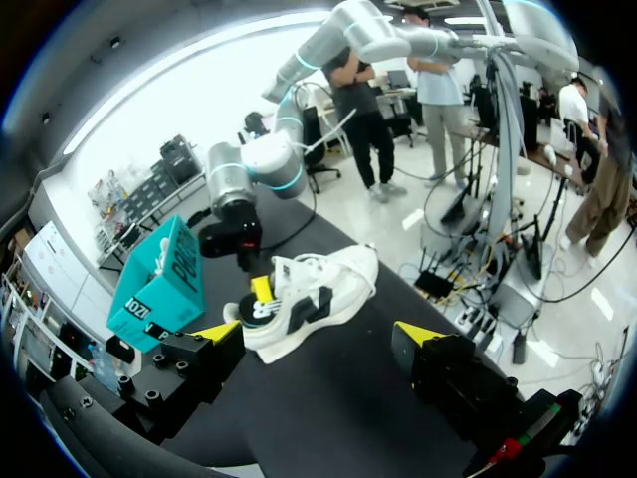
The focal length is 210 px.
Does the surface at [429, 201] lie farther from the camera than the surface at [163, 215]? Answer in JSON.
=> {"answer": false}
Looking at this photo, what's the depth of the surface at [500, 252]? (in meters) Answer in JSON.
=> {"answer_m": 0.74}
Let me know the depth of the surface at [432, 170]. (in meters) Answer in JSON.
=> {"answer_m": 2.00}
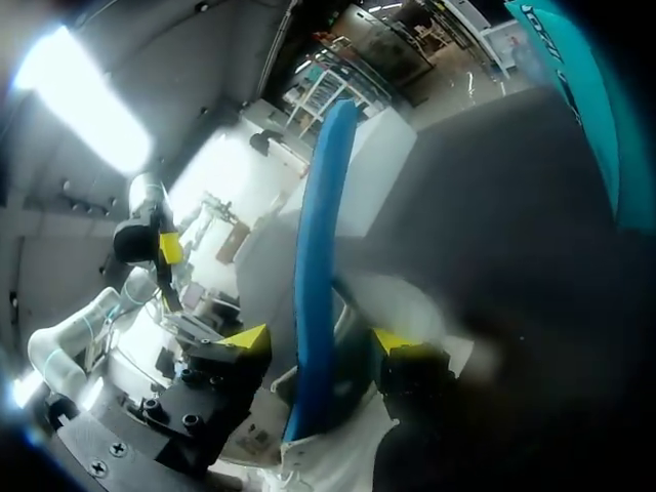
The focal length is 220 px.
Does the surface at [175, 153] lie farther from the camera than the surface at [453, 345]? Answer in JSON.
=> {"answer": true}
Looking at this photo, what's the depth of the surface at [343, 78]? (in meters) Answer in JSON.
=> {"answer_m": 2.49}
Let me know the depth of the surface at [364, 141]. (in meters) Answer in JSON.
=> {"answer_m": 0.37}
